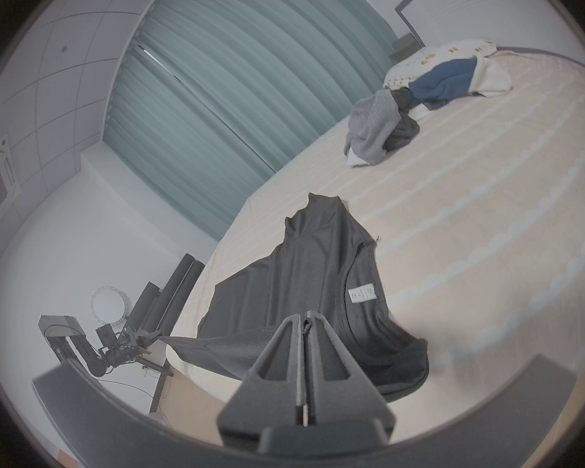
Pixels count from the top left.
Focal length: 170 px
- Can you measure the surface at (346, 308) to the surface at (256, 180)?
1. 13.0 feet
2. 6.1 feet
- 2. 6.1 feet
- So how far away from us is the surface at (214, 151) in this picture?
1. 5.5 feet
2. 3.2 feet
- 1. 5.5 feet
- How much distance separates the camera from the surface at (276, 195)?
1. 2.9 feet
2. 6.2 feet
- 1. 2.9 feet
